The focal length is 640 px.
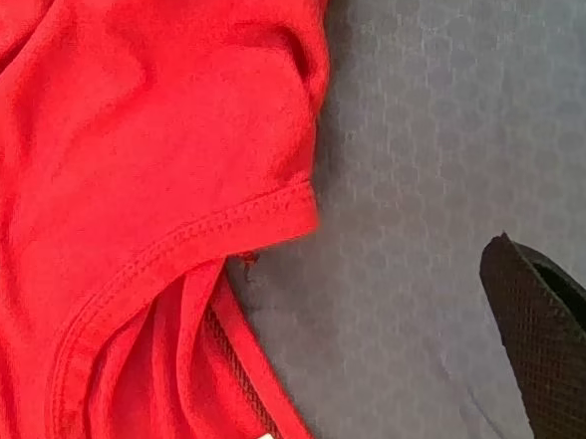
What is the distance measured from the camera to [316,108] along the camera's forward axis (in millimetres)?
187

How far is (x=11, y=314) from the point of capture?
0.659 ft

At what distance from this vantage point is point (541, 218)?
190mm

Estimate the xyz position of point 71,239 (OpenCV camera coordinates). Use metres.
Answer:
(-0.070, 0.006, 0.195)

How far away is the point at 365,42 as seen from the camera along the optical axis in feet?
0.638

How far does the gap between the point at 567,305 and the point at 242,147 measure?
10.5 cm

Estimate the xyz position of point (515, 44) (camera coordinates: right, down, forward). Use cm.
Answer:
(5.8, -4.6, 18.8)

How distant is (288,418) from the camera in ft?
0.672

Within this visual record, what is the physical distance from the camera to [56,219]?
0.644 ft

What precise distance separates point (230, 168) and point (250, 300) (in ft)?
0.155

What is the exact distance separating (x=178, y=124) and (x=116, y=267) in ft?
0.155

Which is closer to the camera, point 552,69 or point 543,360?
point 543,360

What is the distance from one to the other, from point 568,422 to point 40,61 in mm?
172

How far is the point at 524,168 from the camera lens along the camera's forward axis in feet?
0.624

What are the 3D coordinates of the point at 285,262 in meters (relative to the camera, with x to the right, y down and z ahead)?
(-0.003, 0.014, 0.206)

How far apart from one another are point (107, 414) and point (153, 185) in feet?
0.254

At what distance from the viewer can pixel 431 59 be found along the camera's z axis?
0.192 meters

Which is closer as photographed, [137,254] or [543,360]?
[543,360]

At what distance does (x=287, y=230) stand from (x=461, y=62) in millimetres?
66

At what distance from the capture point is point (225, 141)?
0.611ft

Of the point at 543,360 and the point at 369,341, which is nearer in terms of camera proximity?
the point at 543,360
